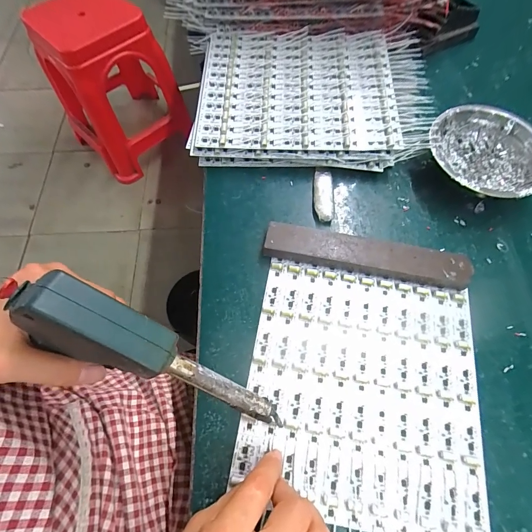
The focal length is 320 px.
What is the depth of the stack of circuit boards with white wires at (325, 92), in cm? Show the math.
Edges: (197, 101), (435, 109)
True size ≈ 30.0 cm
Size in the image = √((435 − 197)² + (109 − 101)²) = 238 px
Depth = focal length × true size / size in the image = 320 × 30.0 / 238 = 40.3 cm
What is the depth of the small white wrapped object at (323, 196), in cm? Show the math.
Edges: (322, 168), (324, 223)
True size ≈ 6.0 cm
Size in the image = √((324 − 322)² + (223 − 168)²) = 55 px
Depth = focal length × true size / size in the image = 320 × 6.0 / 55 = 34.9 cm
